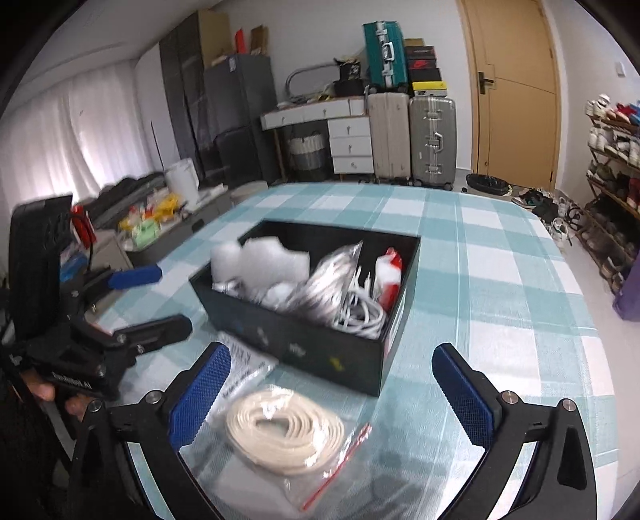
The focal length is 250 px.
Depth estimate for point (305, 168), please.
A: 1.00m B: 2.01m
B
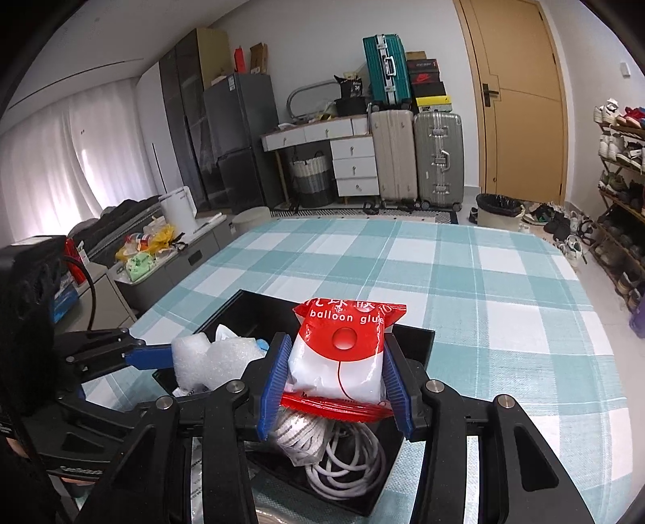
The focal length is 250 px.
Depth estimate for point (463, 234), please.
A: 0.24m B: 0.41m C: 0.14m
B
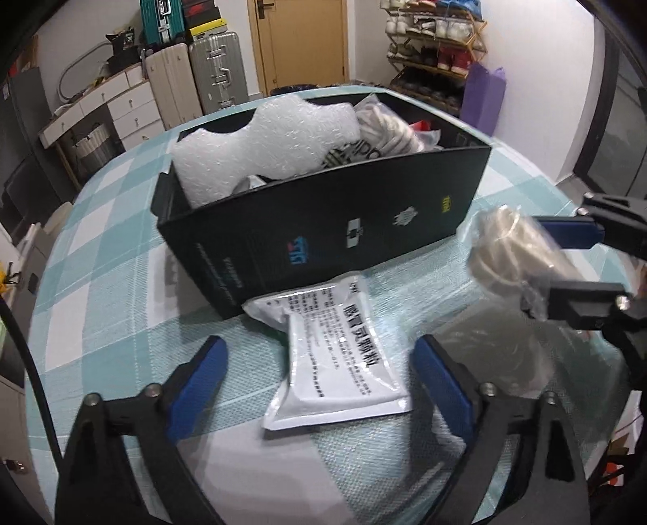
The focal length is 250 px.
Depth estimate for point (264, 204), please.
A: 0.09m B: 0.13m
A
